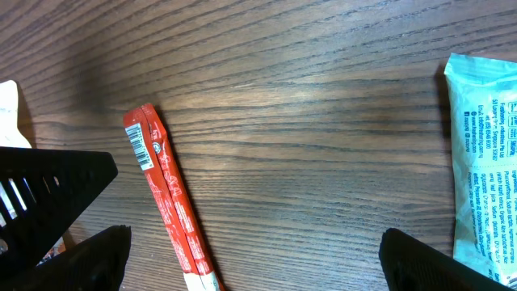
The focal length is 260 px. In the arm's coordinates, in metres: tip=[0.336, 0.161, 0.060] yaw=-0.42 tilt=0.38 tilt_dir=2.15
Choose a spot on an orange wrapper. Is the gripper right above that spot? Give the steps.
Orange wrapper: pixel (146, 132)
Where the gripper would land: (292, 178)
Error right in the picture ≈ -0.098 m
Error up in the picture ≈ 0.023 m
Picture right, in the arm's axes = (cos(yaw), sin(yaw)) = (cos(-0.42), sin(-0.42)) = (0.913, -0.408)
Picture up, in the arm's axes = (-sin(yaw), cos(yaw)) = (0.408, 0.913)
Move = error right × picture right + error up × picture up = -0.098 × (0.913, -0.408) + 0.023 × (0.408, 0.913) = (-0.080, 0.061) m
Goal = tip + move = (0.336, 0.161) + (-0.080, 0.061) = (0.256, 0.222) m
Distance to move = √((-0.080)² + 0.061²) = 0.101 m
Lined up (within 0.02 m)? 0.101 ≥ 0.02, so no
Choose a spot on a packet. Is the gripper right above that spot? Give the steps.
Packet: pixel (481, 78)
Where the gripper would land: (292, 178)
Error right in the picture ≈ 0.077 m
Error up in the picture ≈ 0.058 m
Picture right, in the arm's axes = (cos(yaw), sin(yaw)) = (cos(-0.42), sin(-0.42)) = (0.913, -0.408)
Picture up, in the arm's axes = (-sin(yaw), cos(yaw)) = (0.408, 0.913)
Move = error right × picture right + error up × picture up = 0.077 × (0.913, -0.408) + 0.058 × (0.408, 0.913) = (0.094, 0.022) m
Goal = tip + move = (0.336, 0.161) + (0.094, 0.022) = (0.430, 0.183) m
Distance to move = √(0.094² + 0.022²) = 0.097 m
Lined up (within 0.02 m)? 0.097 ≥ 0.02, so no
